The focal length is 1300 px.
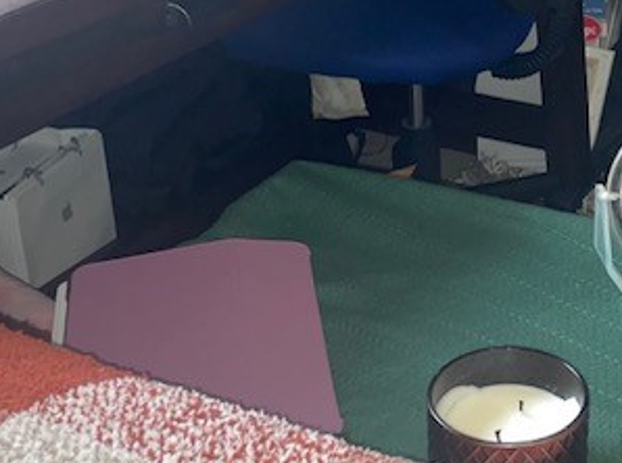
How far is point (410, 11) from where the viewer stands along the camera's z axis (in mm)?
1847

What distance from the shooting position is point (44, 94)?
111 cm

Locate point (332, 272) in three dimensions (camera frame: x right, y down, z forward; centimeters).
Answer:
(2, 4, 137)

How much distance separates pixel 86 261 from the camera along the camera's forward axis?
2.04 m

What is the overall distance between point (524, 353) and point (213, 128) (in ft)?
4.32

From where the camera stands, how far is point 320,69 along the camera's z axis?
175cm

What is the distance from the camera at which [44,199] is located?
1.90 meters

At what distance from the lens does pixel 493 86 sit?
7.97 feet

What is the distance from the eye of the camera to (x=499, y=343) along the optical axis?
1214mm

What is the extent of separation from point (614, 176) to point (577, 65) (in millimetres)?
767

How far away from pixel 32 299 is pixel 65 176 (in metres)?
0.43

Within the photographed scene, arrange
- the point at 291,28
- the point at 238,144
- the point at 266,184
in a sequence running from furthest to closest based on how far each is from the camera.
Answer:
the point at 238,144 → the point at 291,28 → the point at 266,184

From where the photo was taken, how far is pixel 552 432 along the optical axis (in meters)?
0.92

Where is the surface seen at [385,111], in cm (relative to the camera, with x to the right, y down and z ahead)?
(15, -23, 255)

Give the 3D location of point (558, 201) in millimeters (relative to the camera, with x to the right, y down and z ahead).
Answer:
(391, -48, 2043)

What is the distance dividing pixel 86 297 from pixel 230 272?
0.15 meters

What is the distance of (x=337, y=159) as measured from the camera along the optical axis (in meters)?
2.52

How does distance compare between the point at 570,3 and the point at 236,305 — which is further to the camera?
the point at 570,3

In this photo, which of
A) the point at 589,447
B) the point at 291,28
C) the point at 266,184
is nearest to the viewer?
the point at 589,447

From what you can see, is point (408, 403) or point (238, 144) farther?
point (238, 144)

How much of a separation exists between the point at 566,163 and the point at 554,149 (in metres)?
0.03

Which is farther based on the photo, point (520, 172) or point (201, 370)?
point (520, 172)

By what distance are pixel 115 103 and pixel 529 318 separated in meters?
1.02
